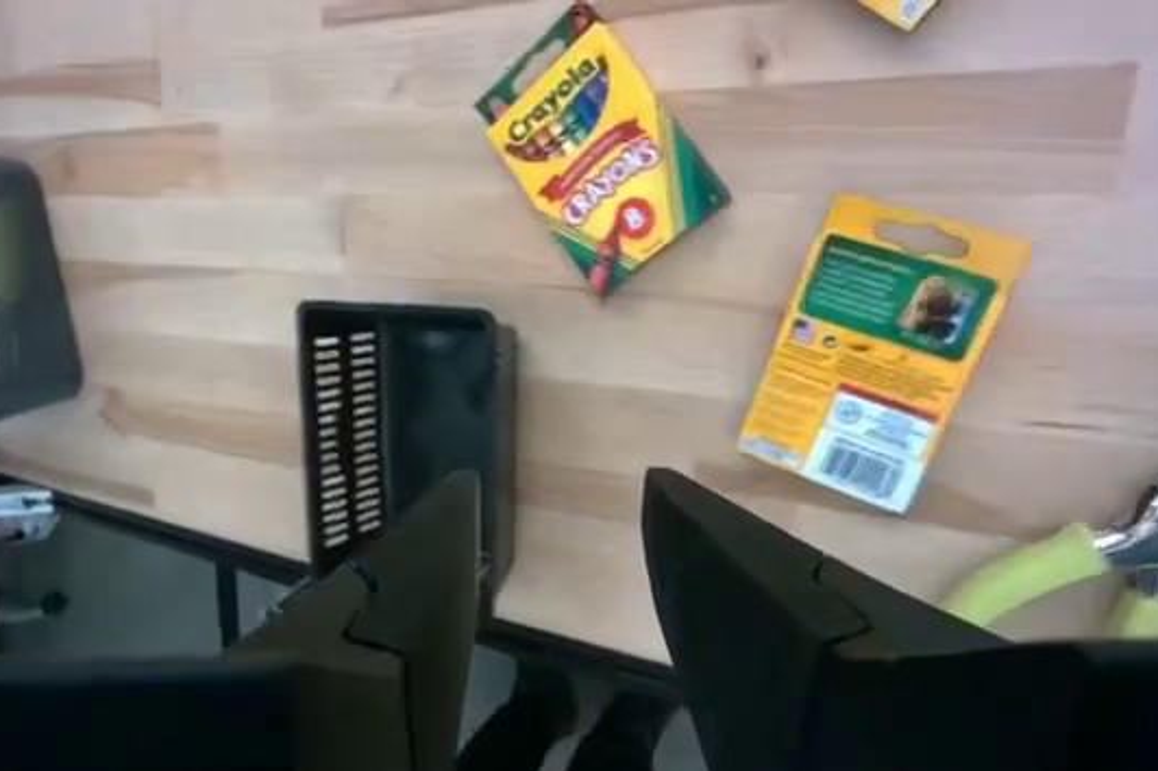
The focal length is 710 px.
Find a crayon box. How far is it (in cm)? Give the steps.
Position in the image: (623, 186)
Endpoints: (525, 53), (665, 248)
Apparent span = sqrt((665 - 525)**2 + (248 - 53)**2) = 240 px
True span ~ 11.5 cm
Distance from the camera = focal length * true span / apparent span = 710 * 11.5 / 240 = 34.0 cm
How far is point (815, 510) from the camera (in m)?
0.32
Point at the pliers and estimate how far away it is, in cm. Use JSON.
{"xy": [1150, 545], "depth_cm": 25.6}
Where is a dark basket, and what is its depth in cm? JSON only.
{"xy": [405, 362], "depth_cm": 39.9}
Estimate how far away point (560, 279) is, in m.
0.35
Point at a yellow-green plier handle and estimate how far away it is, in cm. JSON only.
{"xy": [1058, 563], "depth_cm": 26.6}
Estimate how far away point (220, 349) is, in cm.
46.3
